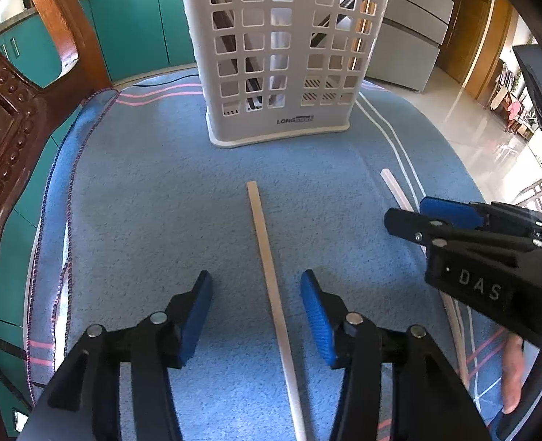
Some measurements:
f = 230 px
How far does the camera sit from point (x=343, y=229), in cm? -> 14.3 centimetres.
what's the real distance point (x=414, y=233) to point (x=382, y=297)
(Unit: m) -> 0.044 metres.
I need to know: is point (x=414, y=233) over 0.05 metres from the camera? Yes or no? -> Yes.
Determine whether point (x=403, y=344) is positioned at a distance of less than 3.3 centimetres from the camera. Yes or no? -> No.
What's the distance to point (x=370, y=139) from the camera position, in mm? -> 188 millimetres.
